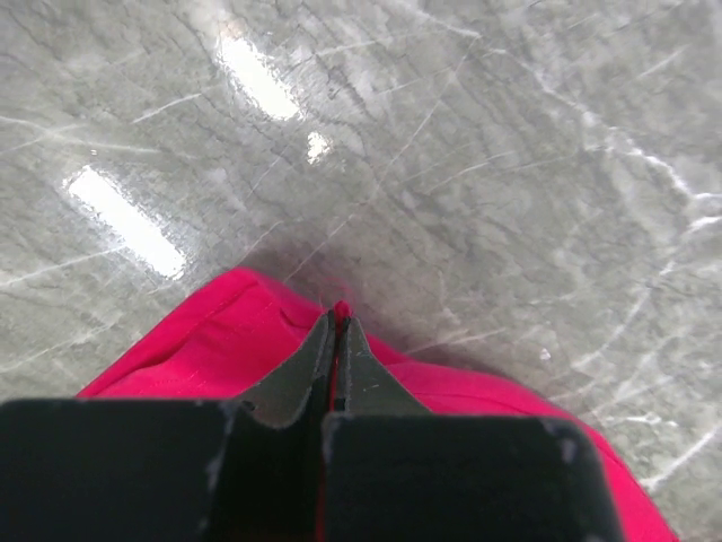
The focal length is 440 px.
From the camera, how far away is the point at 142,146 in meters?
0.191

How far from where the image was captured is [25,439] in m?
0.032

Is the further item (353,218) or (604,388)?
(604,388)

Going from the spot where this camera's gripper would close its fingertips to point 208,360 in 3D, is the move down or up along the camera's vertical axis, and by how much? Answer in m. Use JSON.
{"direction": "down", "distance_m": 0.025}

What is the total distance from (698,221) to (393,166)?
186mm

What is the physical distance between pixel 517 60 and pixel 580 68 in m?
0.034

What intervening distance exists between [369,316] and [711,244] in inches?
8.25

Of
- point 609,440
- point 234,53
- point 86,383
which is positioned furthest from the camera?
point 609,440

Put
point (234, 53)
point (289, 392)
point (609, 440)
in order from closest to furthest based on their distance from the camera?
point (289, 392) < point (234, 53) < point (609, 440)

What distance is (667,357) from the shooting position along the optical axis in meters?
0.277

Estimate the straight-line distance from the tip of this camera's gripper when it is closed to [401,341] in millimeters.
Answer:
97

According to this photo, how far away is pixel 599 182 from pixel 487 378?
123 millimetres

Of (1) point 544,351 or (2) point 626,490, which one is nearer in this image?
(1) point 544,351

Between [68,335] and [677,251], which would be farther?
[677,251]

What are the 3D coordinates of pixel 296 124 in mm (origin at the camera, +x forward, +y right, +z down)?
(200, -29, -68)

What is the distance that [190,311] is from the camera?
8.41 inches

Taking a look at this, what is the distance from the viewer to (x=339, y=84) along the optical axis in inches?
7.81

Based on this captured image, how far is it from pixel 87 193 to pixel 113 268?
35mm

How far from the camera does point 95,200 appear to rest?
0.194 metres

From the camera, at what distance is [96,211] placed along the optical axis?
7.67 inches

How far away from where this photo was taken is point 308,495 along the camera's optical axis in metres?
0.063

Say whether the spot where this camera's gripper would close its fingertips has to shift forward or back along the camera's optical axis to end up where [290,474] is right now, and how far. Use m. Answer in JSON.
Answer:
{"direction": "back", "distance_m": 0.096}

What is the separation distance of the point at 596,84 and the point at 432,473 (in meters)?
0.246

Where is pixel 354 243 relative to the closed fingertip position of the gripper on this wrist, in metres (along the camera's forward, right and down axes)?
(0.071, 0.004, -0.033)

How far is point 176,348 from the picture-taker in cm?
21.6

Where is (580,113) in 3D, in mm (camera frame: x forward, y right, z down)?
(223, 112, -81)

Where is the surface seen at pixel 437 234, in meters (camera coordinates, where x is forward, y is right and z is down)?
(0.226, 0.040, -0.020)
